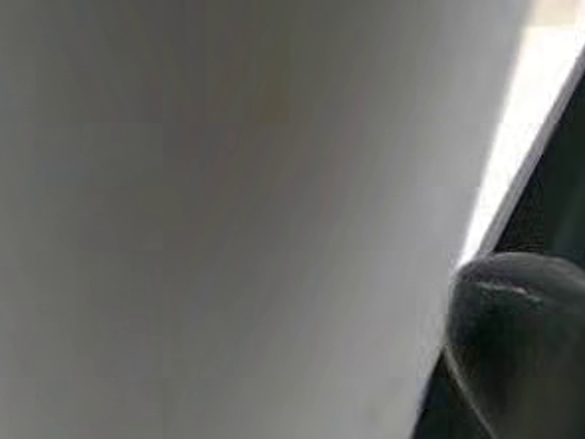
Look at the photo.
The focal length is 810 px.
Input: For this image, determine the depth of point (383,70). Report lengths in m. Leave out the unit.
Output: 0.049
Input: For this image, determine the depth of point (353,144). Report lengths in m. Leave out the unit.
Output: 0.050
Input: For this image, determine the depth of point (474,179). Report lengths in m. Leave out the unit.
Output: 0.067
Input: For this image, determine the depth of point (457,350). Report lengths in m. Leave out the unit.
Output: 0.095
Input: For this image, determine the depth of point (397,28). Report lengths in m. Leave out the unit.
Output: 0.048
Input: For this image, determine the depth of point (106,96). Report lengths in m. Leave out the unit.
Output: 0.046
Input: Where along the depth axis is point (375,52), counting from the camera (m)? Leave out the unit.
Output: 0.048
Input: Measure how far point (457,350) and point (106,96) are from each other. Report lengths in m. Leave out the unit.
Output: 0.061
